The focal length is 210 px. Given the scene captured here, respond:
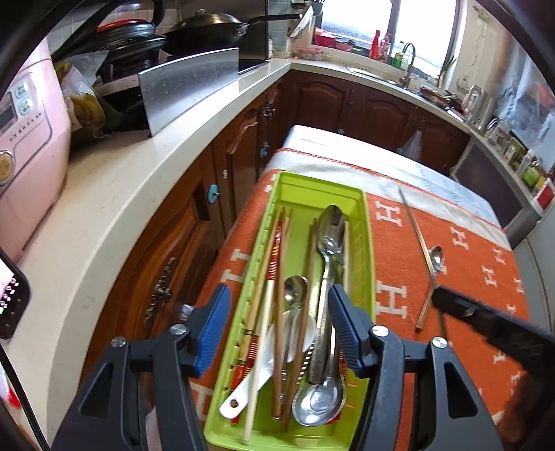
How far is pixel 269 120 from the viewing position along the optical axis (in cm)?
70.1

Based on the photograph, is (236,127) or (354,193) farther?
(236,127)

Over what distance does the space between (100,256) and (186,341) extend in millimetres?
114

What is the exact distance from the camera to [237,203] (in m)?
0.59

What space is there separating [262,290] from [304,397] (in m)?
0.11

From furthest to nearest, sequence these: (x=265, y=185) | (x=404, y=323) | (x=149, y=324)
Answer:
(x=265, y=185)
(x=149, y=324)
(x=404, y=323)

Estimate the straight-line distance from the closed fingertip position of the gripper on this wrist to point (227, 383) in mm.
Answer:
87

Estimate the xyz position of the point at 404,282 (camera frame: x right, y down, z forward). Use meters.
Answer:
(0.165, 0.059, 0.233)

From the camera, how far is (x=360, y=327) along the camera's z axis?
0.257ft

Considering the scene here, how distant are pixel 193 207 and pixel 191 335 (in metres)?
0.29

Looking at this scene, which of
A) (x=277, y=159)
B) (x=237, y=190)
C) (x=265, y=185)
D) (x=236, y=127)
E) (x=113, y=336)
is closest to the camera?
(x=113, y=336)

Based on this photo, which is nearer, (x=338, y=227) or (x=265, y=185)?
(x=338, y=227)

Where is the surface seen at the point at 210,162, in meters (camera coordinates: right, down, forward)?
(-0.115, -0.128, 0.348)

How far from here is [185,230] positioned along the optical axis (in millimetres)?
323

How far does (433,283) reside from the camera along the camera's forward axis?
233 millimetres

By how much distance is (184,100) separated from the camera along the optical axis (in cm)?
25.2

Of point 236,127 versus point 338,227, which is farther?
point 236,127

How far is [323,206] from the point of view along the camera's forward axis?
0.942 feet

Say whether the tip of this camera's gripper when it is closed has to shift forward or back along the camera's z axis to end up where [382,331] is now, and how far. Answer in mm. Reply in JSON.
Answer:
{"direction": "back", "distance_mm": 57}

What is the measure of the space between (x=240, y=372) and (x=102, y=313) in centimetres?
14.3

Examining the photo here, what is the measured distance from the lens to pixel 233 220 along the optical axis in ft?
1.88

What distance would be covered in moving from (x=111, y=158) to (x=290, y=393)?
31.0 centimetres

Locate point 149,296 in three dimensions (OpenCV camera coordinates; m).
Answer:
(-0.165, 0.079, 0.235)

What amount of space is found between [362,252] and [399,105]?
1.03 metres

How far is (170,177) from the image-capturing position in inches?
7.99

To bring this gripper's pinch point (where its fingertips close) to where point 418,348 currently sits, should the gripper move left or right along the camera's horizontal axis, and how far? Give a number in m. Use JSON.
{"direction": "right", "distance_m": 0.060}

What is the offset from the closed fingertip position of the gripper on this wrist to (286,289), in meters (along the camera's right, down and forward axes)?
(0.011, 0.018, 0.074)
